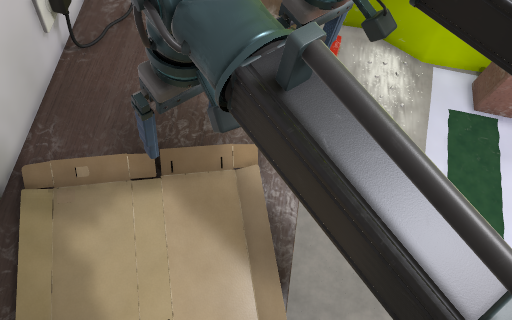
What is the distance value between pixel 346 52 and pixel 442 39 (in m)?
0.36

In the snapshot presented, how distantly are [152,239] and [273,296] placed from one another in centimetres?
19.8

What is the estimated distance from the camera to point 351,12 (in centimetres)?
183.8

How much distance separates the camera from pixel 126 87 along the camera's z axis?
0.83m

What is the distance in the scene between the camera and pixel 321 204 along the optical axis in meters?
0.31

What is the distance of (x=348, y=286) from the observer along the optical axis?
146.4 centimetres

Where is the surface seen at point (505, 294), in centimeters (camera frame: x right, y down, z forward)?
(13.8, 7.4, 26.5)

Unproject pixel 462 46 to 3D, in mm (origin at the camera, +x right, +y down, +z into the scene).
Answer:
(790, -434, 1832)

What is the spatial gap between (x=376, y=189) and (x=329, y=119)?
53mm

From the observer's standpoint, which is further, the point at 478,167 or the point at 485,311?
the point at 478,167

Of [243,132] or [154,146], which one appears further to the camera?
[243,132]

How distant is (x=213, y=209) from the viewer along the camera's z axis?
0.75 metres

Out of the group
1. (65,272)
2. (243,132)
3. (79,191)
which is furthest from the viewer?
(243,132)

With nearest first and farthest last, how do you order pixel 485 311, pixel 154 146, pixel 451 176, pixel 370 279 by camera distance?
pixel 485 311 → pixel 370 279 → pixel 154 146 → pixel 451 176

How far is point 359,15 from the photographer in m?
1.85

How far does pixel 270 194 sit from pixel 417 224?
50.4 cm

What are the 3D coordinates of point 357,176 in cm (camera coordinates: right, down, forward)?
(6.1, 1.0, 28.7)

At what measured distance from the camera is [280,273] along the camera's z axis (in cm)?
72.4

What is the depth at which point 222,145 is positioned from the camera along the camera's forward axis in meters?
0.77

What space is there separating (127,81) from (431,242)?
0.67 m

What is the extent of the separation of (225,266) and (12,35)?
1.461 ft

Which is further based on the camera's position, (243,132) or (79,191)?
(243,132)

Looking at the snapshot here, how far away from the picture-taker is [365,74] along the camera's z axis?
182.9 centimetres
